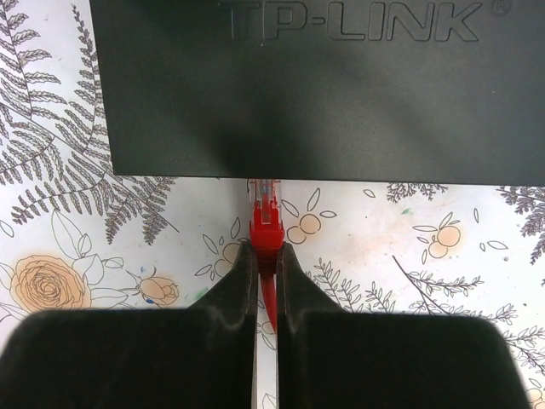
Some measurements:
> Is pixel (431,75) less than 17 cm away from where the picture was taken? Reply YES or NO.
YES
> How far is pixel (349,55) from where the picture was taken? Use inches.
Looking through the camera, pixel (349,55) is about 3.9 in away.
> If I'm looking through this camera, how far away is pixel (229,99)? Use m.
The estimated depth of pixel (229,99) from the camera is 0.103 m.
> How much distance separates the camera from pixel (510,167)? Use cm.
The depth of pixel (510,167) is 11.0 cm.
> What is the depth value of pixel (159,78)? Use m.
Pixel (159,78) is at a depth of 0.102 m.
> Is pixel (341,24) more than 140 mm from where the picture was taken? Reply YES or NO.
NO
